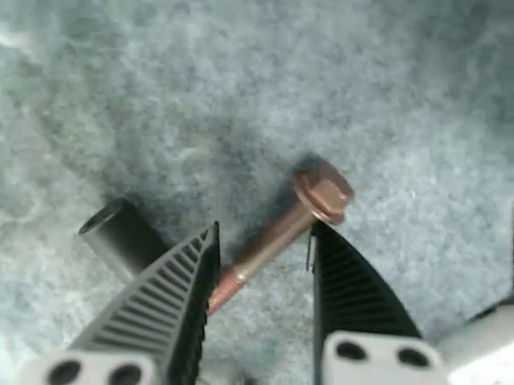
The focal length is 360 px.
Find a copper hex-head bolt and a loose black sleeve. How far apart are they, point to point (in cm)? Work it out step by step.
Copper hex-head bolt: pixel (321, 190), depth ≈ 11.2 cm
Loose black sleeve: pixel (121, 233), depth ≈ 12.5 cm
Gap across the image ≈ 6.8 cm
Depth gap = 12.5 - 11.2 = 1.3 cm
Straight-line distance = √(gap across the image² + depth gap²) = √(6.8² + 1.3²) = 6.9 cm
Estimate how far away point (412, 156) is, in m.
0.118
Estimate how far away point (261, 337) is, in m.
0.150
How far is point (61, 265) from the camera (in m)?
0.143
